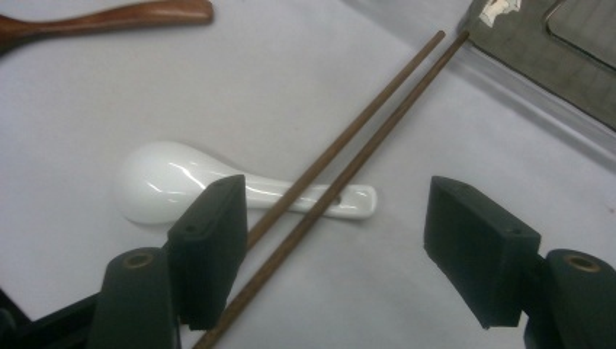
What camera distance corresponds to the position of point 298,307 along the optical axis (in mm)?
152

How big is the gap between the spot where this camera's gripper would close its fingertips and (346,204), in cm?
4.9

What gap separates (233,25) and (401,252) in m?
0.163

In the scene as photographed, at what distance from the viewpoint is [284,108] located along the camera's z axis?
178 millimetres

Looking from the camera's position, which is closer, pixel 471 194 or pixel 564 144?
pixel 471 194

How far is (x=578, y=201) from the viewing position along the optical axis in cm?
16.5

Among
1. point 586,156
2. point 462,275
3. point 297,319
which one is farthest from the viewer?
point 586,156

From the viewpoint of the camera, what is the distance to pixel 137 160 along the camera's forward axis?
0.535 ft

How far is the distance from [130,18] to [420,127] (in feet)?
0.585

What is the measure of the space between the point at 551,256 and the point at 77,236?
0.192m

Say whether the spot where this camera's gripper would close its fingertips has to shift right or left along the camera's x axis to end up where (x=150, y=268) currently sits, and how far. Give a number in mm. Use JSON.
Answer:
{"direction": "left", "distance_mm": 40}

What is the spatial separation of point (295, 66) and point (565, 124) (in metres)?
0.157

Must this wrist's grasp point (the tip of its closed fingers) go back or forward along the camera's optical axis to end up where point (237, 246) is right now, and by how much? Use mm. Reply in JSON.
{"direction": "back", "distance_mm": 27}

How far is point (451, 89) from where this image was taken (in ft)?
0.598

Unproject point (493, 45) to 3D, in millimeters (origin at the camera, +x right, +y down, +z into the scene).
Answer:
(106, -73, 178)

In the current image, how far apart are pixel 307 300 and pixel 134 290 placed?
4.30 inches

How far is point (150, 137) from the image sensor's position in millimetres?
173

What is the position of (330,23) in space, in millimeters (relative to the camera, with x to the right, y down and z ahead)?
(14, -93, 193)

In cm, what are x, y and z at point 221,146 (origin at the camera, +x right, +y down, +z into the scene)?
(-4.7, -1.6, 17.3)

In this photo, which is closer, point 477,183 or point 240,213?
point 240,213

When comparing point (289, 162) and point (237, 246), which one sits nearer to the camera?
point (237, 246)

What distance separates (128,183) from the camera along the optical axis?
0.160 metres

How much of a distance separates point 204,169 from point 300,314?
85 mm

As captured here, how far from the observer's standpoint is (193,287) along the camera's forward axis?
0.067m

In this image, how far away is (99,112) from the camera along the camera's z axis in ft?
0.579

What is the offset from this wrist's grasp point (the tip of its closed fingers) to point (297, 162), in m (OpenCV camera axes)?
(-0.014, -0.013, 0.058)

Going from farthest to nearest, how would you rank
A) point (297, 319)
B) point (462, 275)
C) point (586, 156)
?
point (586, 156) → point (297, 319) → point (462, 275)
